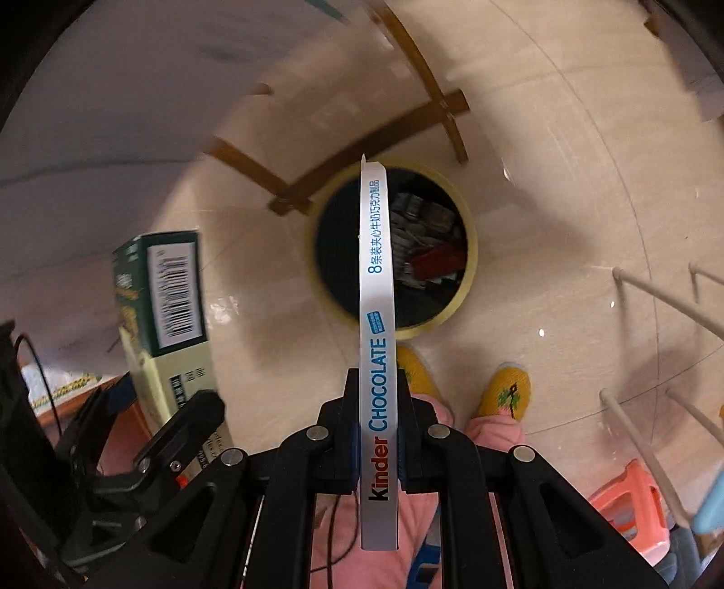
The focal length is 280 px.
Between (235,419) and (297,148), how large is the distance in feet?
3.165

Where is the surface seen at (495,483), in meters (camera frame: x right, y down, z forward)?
(0.033, 0.047, 0.060)

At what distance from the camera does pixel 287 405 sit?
798 mm

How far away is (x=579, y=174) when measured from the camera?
379mm

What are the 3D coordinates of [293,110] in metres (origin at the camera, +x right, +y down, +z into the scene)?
(-0.213, -0.521, 0.570)

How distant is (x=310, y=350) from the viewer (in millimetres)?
710

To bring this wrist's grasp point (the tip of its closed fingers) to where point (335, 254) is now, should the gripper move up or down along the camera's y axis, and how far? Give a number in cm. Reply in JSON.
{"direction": "up", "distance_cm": 11.8}

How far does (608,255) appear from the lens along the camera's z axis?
396mm

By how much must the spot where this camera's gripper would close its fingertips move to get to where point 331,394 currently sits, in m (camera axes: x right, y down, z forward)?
(-0.119, 0.189, 0.589)

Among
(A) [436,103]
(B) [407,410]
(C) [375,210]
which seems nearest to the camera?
(B) [407,410]

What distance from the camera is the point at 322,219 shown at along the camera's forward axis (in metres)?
0.355

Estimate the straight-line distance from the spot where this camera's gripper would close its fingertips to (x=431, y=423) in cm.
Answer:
5.0

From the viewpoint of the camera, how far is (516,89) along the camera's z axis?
371mm

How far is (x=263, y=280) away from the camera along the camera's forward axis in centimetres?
71.9

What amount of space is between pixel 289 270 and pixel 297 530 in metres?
0.680

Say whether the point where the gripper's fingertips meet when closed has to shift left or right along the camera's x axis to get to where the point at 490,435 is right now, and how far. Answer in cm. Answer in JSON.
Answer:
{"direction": "right", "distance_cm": 20.7}

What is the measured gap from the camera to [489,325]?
525 millimetres

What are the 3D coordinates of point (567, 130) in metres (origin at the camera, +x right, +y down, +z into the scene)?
(0.374, -0.349, 0.359)

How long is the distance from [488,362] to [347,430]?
524mm

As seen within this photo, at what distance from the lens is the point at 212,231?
76.2cm

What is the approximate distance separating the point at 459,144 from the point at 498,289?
0.280 meters

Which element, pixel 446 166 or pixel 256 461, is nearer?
pixel 256 461

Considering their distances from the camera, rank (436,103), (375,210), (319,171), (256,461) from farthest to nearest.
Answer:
(319,171)
(436,103)
(375,210)
(256,461)

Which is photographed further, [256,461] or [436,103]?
[436,103]

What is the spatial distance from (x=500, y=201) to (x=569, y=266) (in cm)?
18.6

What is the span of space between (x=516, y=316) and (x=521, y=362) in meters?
0.098

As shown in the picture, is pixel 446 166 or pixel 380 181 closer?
pixel 380 181
